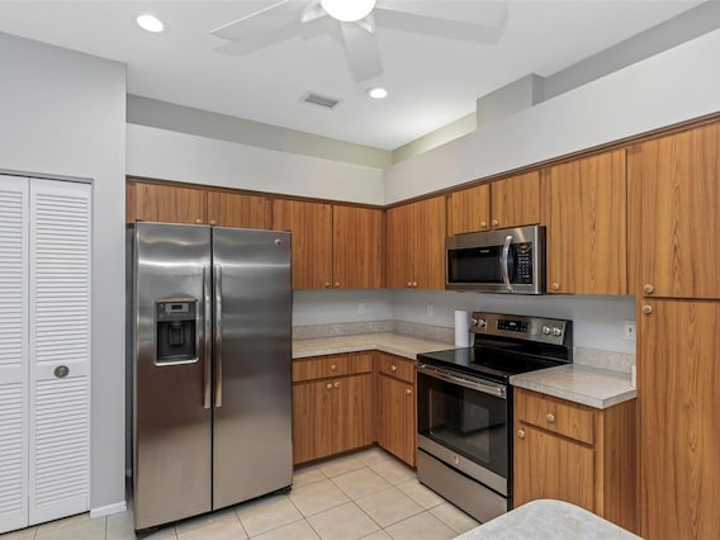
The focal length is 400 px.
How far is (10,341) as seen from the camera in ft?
7.67

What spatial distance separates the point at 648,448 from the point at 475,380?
2.86 feet

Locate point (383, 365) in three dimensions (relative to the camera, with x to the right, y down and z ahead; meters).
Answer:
(0.20, 0.79, 3.30)

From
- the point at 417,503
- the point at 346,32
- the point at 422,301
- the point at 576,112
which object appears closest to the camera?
the point at 346,32

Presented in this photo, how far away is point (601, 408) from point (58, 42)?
3.52 metres

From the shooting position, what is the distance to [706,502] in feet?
5.64

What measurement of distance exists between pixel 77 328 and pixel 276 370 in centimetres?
125

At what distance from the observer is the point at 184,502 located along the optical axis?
240cm

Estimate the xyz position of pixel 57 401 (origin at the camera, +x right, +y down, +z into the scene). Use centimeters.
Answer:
(-184, 80, 244)

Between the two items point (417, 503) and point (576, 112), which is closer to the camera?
point (576, 112)

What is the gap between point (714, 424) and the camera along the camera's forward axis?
171 cm

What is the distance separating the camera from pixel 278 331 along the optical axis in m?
2.71

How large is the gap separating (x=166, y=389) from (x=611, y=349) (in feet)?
8.66

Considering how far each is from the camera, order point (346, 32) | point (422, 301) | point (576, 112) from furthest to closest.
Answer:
point (422, 301), point (576, 112), point (346, 32)

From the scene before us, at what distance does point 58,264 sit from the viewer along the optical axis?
2.47 meters

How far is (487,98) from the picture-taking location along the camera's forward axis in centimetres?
299

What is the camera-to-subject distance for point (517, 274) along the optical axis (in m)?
2.51

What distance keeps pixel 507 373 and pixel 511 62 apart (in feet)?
6.33

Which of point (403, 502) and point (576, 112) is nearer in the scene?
point (576, 112)

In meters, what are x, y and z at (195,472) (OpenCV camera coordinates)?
(-1.00, 1.23, 2.44)

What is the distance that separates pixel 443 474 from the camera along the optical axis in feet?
8.68

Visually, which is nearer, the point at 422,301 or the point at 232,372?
the point at 232,372

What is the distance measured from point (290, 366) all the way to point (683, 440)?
7.14ft
